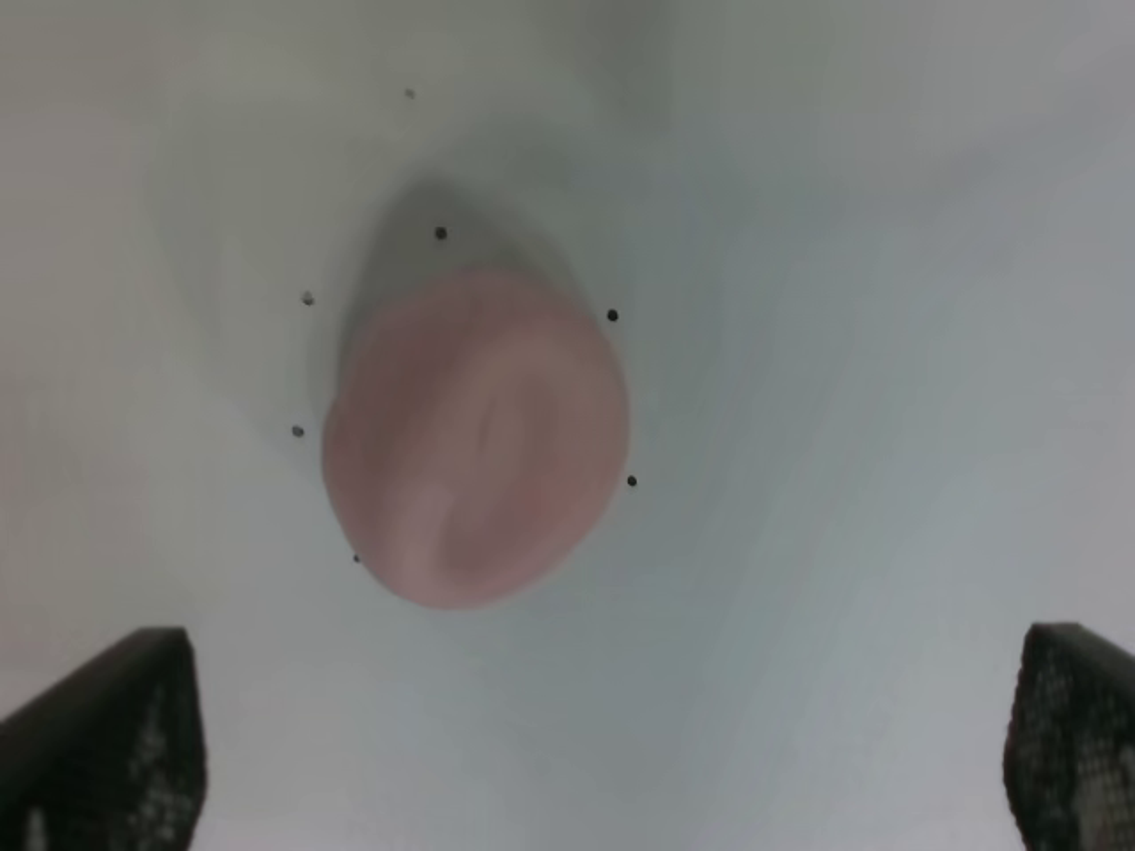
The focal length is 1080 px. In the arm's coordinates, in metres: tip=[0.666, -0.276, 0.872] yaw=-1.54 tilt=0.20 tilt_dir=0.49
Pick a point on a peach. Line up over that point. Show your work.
Peach: at (474, 458)
Spot straight below the gripper: (611, 464)
Gap right in the image ≈ -0.027 m
Gap up in the image ≈ 0.004 m
Image right, in the arm's axes = (cos(yaw), sin(yaw)) = (cos(-1.54), sin(-1.54)) = (0.031, -1.000)
Image up, in the arm's axes = (-sin(yaw), cos(yaw)) = (1.000, 0.031)
Move = gap right * image right + gap up * image up = -0.027 * (0.031, -1.000) + 0.004 * (1.000, 0.031) = (0.003, 0.027) m
Goal = tip + move = (0.666, -0.276) + (0.003, 0.027) = (0.669, -0.249) m
Length of the move = sqrt(0.003^2 + 0.027^2) = 0.027 m
Lined up to begin with (within 0.02 m)? 0.027 >= 0.02, so no
